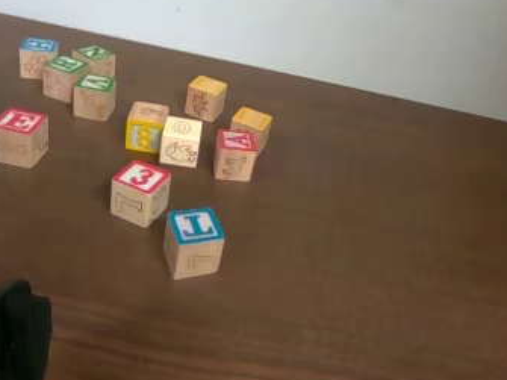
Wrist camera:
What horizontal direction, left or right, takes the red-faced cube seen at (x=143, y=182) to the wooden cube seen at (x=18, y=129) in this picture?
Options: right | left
left
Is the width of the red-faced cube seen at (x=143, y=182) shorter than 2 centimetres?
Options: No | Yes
No
